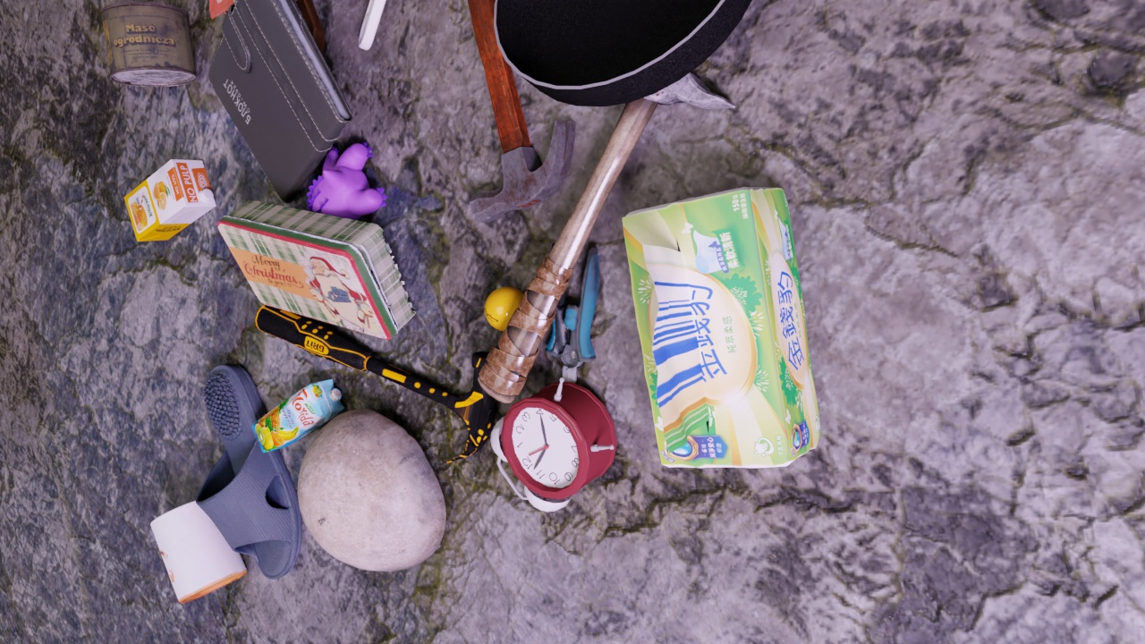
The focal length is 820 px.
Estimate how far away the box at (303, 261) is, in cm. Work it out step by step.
Endpoints: (219, 231), (404, 286)
True size ≈ 19.3 cm
Size in pixels = sqrt((404 - 219)^2 + (286 - 231)^2) = 193 px
Distance = focal length * true size / size in pixels = 820 * 19.3 / 193 = 82.0 cm
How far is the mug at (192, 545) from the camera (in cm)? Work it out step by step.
Endpoints: (177, 507), (214, 591)
True size ≈ 11.4 cm
Size in pixels = sqrt((214 - 177)^2 + (591 - 507)^2) = 92 px
Distance = focal length * true size / size in pixels = 820 * 11.4 / 92 = 101.6 cm
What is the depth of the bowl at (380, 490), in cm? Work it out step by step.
Endpoints: (369, 409), (369, 571)
True size ≈ 16.4 cm
Size in pixels = 571 - 409 = 162 px
Distance = focal length * true size / size in pixels = 820 * 16.4 / 162 = 83.0 cm
